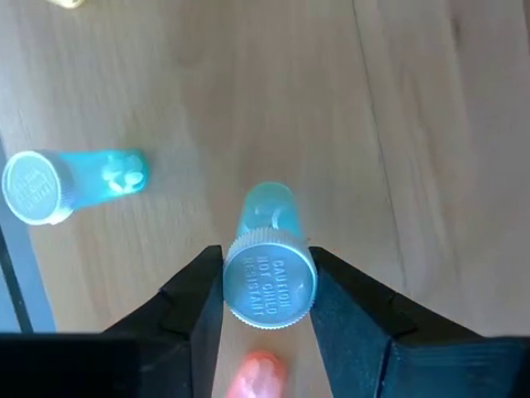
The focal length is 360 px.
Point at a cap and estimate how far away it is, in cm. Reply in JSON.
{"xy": [269, 269], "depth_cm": 8.8}
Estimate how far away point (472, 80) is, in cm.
13.0
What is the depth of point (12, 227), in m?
1.508
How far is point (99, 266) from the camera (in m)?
0.195
